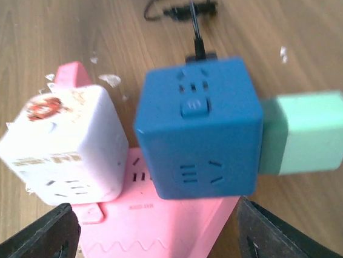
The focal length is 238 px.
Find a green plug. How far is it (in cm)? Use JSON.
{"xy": [304, 134], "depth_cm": 11.2}
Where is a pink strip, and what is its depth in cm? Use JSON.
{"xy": [155, 237], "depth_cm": 14.0}
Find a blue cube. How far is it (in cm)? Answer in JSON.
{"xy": [201, 127], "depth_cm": 10.6}
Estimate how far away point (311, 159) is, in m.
0.122
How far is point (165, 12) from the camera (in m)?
0.274
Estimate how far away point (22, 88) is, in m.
0.288
